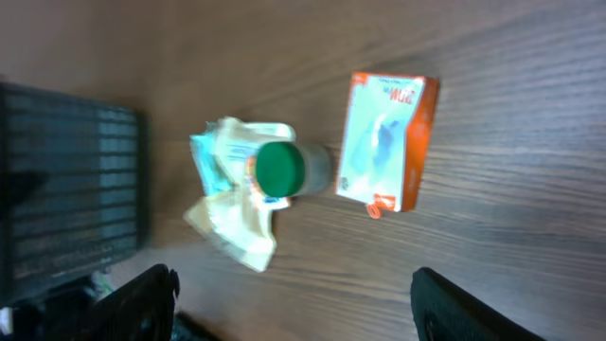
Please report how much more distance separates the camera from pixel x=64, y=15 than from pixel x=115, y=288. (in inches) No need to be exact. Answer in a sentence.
In this image, pixel x=64, y=15 is behind pixel x=115, y=288 by roughly 7 inches.
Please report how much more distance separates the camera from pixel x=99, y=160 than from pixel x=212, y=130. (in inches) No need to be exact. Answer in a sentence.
In this image, pixel x=99, y=160 is behind pixel x=212, y=130 by roughly 4 inches.
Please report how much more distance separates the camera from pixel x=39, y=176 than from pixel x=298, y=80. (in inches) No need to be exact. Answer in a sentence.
In this image, pixel x=39, y=176 is behind pixel x=298, y=80 by roughly 4 inches.
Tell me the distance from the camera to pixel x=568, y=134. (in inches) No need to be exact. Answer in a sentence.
The estimated depth of pixel x=568, y=134 from the camera is 10 inches.
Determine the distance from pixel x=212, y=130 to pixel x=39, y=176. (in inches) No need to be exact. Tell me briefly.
Straight-line distance, pixel x=212, y=130 to pixel x=39, y=176: 13 inches.
